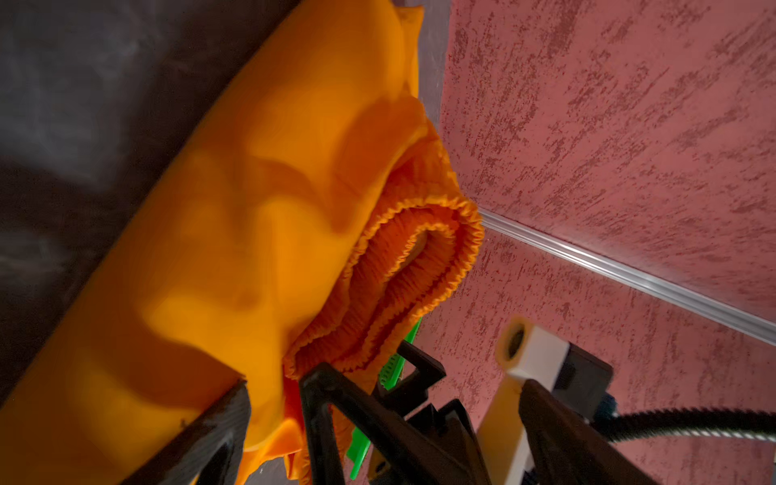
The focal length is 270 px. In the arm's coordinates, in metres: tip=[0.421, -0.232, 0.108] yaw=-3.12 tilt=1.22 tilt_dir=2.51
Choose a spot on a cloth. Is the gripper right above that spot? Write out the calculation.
Cloth: pixel (222, 295)
Where the gripper would land: (275, 339)
Error right in the picture ≈ 0.003 m
Error up in the picture ≈ 0.024 m
Picture right, in the arm's axes = (cos(yaw), sin(yaw)) = (cos(-3.12), sin(-3.12)) = (-1.000, -0.022)
Picture up, in the arm's axes = (-sin(yaw), cos(yaw)) = (0.022, -1.000)
Move = error right * picture right + error up * picture up = 0.003 * (-1.000, -0.022) + 0.024 * (0.022, -1.000) = (-0.002, -0.024) m
Goal = tip + move = (0.421, -0.232) + (-0.002, -0.024) = (0.419, -0.256) m
Length of the move = sqrt((-0.002)^2 + (-0.024)^2) = 0.024 m
Lined up (within 0.02 m)? 0.024 >= 0.02, so no
